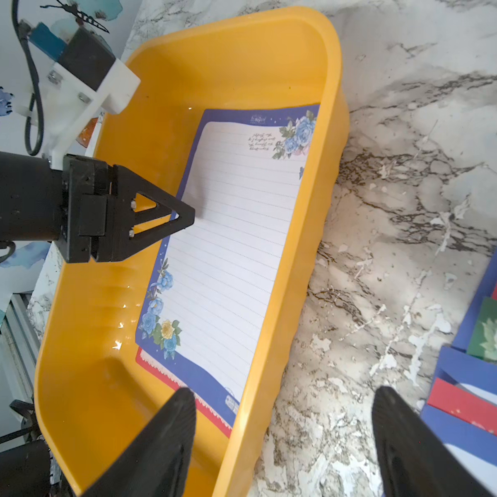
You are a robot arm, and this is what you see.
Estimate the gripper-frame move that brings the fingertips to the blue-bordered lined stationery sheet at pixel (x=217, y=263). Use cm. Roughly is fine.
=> Move 6 centimetres to the left, 4 centimetres down and 16 centimetres forward.
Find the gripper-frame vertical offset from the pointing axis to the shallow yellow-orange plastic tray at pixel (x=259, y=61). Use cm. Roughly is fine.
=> 11 centimetres up.
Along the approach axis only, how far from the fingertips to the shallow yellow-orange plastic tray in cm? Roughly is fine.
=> 19 centimetres from the fingertips.
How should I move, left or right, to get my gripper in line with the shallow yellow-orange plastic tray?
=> Left, judging by the image.
